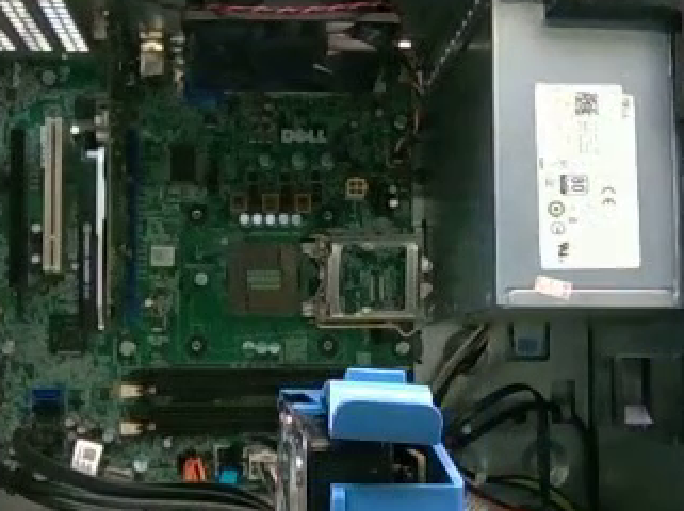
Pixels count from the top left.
Would you say pixel (x=363, y=473) sits under 7.8 centimeters away from the camera? Answer yes or no. no
For my depth test, please say which of the power supply located at (x=587, y=171) and pixel (x=167, y=294) is the farther object. (Use 'can't see it' if it's out of view.) pixel (x=167, y=294)
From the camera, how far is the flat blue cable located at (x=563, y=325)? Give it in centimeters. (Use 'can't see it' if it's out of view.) can't see it
Find the depth of pixel (x=310, y=318). Give it in centimeters. 47.9 centimeters
